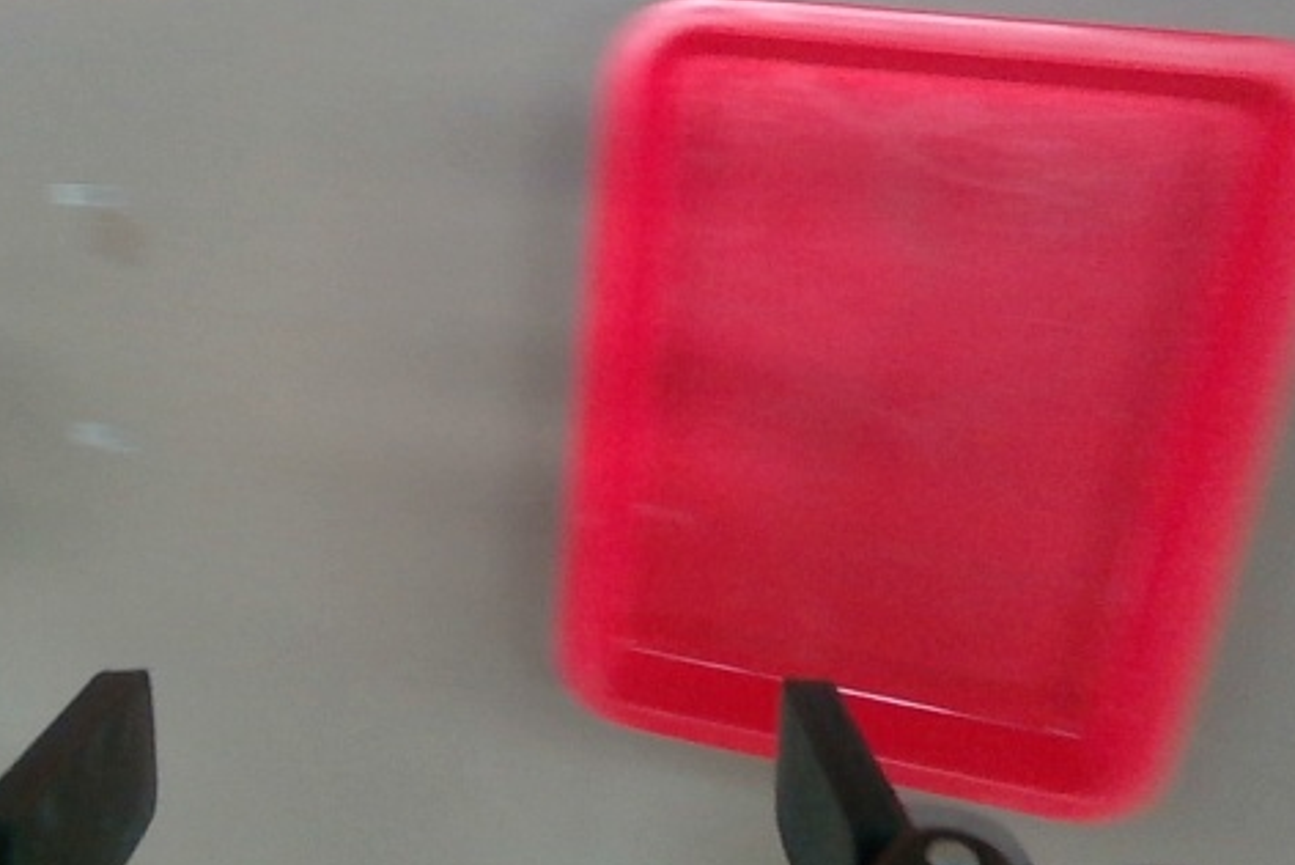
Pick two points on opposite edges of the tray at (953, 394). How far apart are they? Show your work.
Real span ≈ 33.2 cm
Edges: (915, 788), (992, 20)
Apparent span = √((992 − 915)² + (788 − 20)²) = 772 px
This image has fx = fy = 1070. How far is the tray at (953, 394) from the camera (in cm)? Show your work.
Depth = focal length × real span ÷ apparent span = 1070 × 33.2 ÷ 772 = 46.0 cm
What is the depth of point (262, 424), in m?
0.543
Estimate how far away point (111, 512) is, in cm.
58.4
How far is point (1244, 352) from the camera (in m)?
0.403
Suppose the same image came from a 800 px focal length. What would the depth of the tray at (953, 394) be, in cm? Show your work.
Depth = focal length × real span ÷ apparent span = 800 × 33.2 ÷ 772 = 34.4 cm
